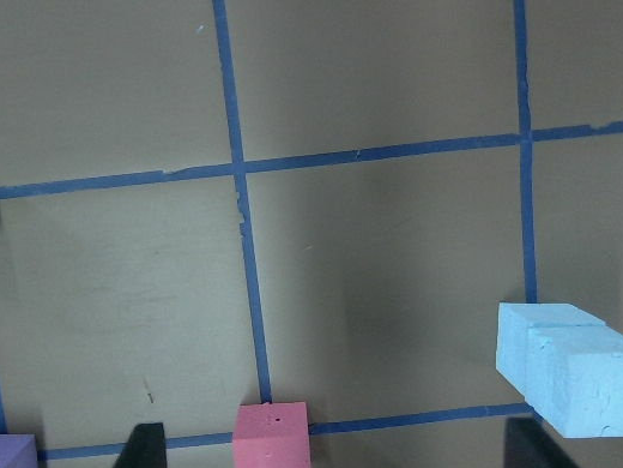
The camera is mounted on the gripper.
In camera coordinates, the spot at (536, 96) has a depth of 18.3in.
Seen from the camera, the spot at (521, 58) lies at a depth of 18.1in.
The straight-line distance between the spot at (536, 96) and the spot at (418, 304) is 7.8in.
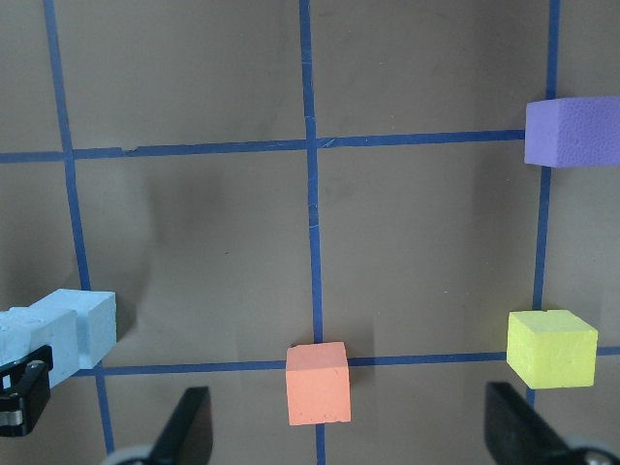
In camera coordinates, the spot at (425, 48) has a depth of 17.1in.
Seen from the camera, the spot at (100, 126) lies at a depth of 17.7in.
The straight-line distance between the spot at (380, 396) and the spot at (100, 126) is 16.3in.
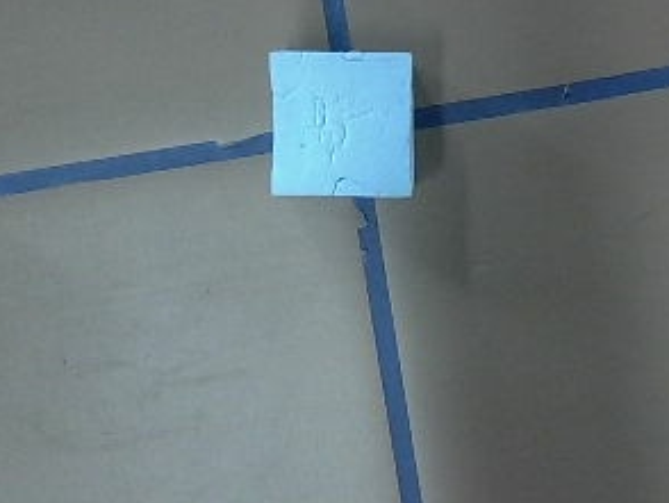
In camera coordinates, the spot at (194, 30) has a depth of 19.2in.
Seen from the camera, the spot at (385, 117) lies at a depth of 16.8in.
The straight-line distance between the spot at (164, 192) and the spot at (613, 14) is 8.8in.
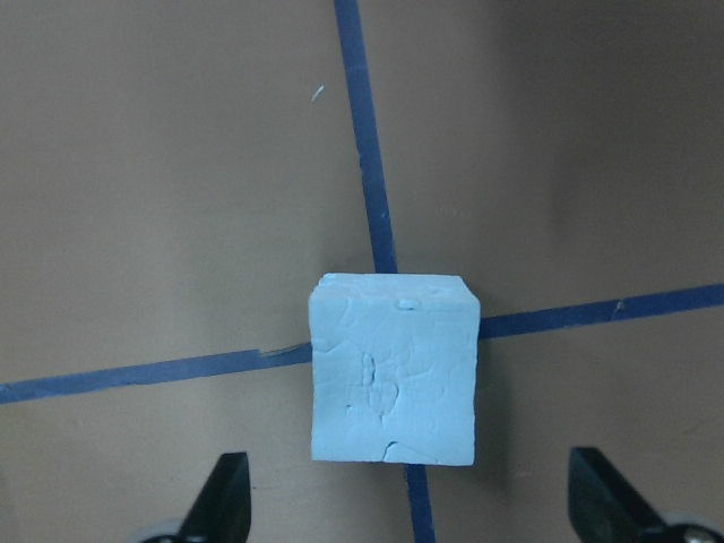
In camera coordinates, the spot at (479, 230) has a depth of 9.1in.
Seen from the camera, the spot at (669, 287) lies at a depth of 9.1in.
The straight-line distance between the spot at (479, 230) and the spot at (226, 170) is 4.5in.
